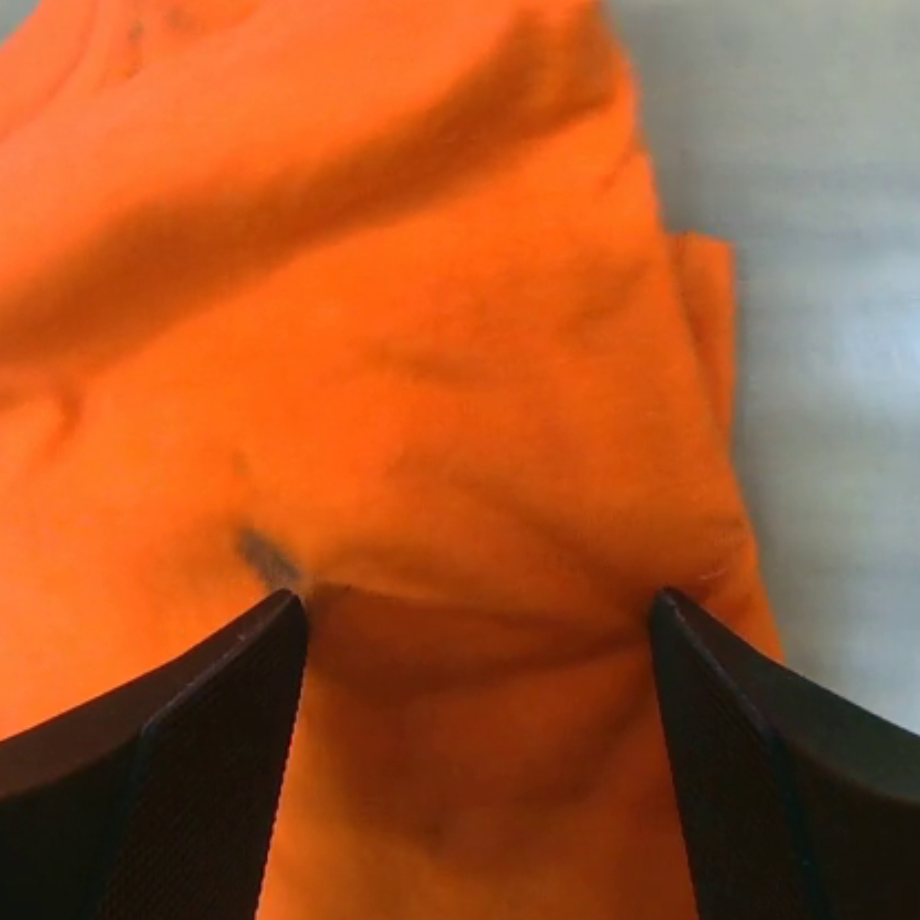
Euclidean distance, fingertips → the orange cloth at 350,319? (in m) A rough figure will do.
0.05 m
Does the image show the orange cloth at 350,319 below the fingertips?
no
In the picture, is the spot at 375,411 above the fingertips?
yes
